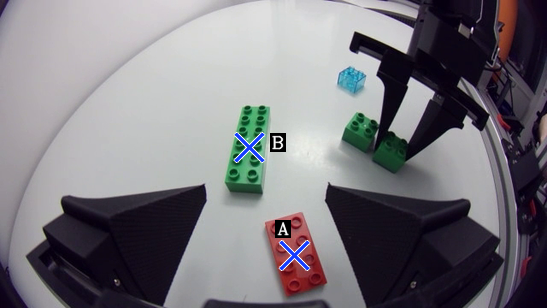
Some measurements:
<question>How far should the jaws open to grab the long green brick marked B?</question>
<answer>approximately 31 millimetres</answer>
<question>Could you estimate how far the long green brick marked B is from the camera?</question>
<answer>approximately 181 millimetres</answer>
